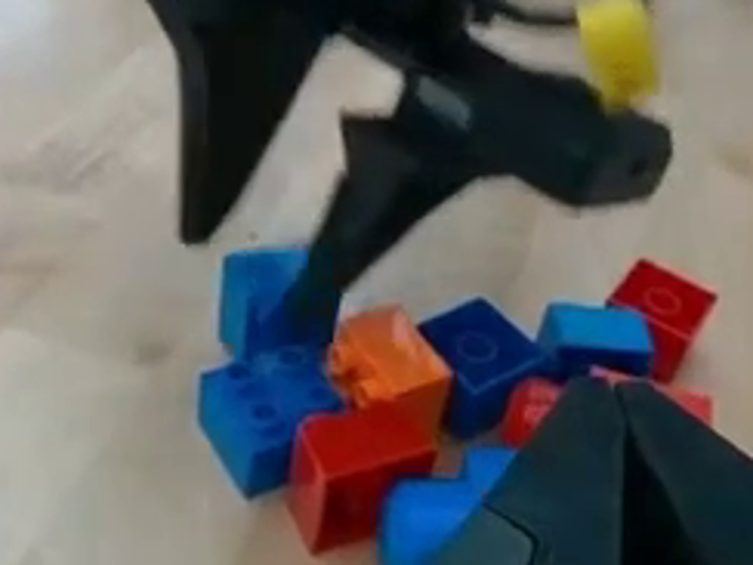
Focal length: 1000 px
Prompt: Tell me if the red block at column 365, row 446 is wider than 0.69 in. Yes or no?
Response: yes

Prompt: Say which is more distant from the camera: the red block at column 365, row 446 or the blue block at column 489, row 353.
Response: the blue block

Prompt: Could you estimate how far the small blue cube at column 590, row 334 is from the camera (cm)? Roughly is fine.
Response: about 31 cm

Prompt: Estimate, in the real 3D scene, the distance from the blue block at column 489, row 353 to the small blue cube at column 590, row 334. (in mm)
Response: about 32 mm

